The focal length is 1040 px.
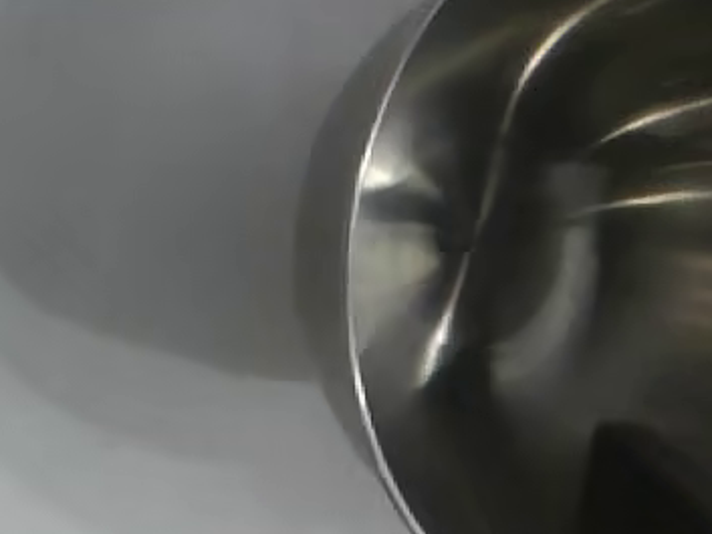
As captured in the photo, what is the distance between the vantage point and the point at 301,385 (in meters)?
0.369

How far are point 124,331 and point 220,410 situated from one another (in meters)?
0.045

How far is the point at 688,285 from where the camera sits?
0.316 m

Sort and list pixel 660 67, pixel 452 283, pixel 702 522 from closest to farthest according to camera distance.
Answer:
pixel 702 522 → pixel 660 67 → pixel 452 283

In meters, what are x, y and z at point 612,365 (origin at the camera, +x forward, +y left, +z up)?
(0.324, -0.077, -0.030)

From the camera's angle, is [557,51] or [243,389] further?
[243,389]

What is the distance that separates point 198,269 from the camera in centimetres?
35.0

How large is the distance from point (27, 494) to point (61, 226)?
8.7 cm

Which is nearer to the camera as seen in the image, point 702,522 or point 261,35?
point 702,522

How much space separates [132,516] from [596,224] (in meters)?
0.178

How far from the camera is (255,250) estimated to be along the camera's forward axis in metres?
0.359

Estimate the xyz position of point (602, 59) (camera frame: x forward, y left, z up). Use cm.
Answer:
(29.4, -6.7, 5.7)

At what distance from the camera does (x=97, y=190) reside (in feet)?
1.087

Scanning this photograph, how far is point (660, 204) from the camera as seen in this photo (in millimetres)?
319

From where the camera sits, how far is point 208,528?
14.10 inches

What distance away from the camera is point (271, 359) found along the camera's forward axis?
36.3 centimetres

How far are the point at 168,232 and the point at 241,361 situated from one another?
52mm

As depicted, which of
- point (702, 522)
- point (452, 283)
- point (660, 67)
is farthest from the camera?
point (452, 283)

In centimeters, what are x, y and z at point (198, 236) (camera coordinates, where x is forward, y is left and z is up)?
(35.0, 5.3, 1.0)

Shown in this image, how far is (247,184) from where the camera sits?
1.169 feet

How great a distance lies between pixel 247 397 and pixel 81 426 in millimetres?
58

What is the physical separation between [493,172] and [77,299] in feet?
0.455

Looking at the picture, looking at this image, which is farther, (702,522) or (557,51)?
(557,51)
